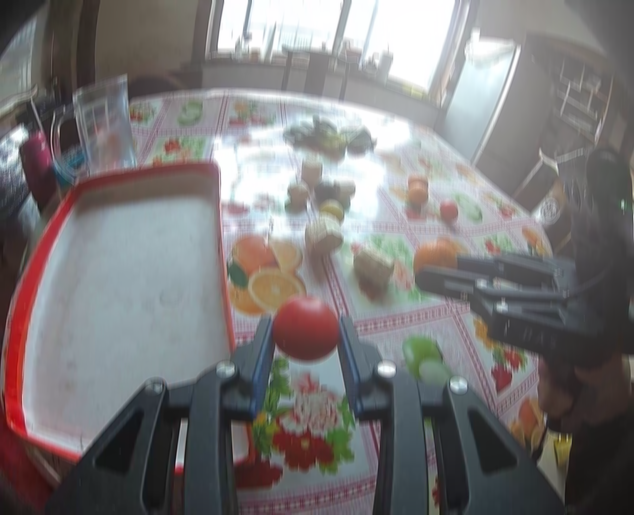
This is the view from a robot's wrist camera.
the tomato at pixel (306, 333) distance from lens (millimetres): 102
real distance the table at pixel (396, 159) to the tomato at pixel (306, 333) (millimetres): 450
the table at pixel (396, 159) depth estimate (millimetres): 438
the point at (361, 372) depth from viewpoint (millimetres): 78
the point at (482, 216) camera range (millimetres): 353
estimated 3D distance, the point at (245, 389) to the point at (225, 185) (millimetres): 265
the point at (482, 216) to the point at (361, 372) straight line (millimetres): 426
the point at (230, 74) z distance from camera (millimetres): 1171
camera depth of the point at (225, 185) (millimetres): 285
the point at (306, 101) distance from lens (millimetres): 480
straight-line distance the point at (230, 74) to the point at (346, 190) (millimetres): 1503
